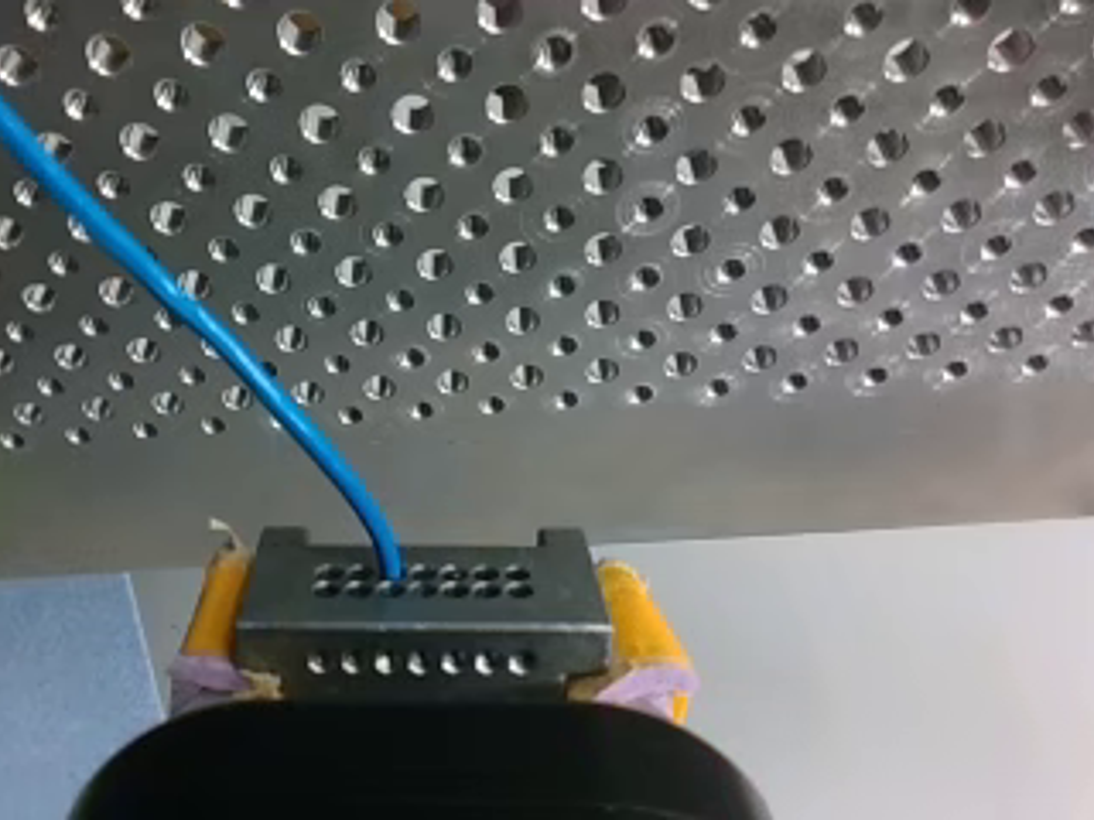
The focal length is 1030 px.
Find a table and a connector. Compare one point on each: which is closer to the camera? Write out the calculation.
Table: at (907, 657), depth ≈ 59.4 cm
Connector: at (367, 650), depth ≈ 11.2 cm
Comparison: 11.2 < 59.4
Answer: connector
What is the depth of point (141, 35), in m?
0.21
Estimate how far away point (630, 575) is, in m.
0.13
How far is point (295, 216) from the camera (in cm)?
24.0
